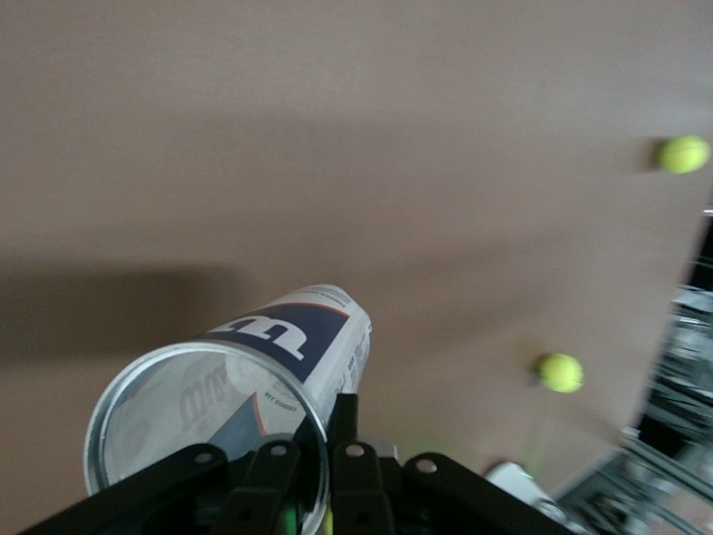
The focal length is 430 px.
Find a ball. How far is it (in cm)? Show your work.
Position in the image: (686, 153)
Opposite edges: (684, 136), (684, 172)
Size in pixels = 172 − 136 = 36 px
Real size ≈ 6.5 cm
Depth = focal length × real size ÷ size in pixels = 430 × 6.5 ÷ 36 = 77.6 cm
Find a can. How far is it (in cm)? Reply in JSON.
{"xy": [182, 398], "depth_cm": 18.4}
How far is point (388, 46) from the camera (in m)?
0.41
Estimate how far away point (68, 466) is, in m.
0.36
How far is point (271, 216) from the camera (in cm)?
39.9
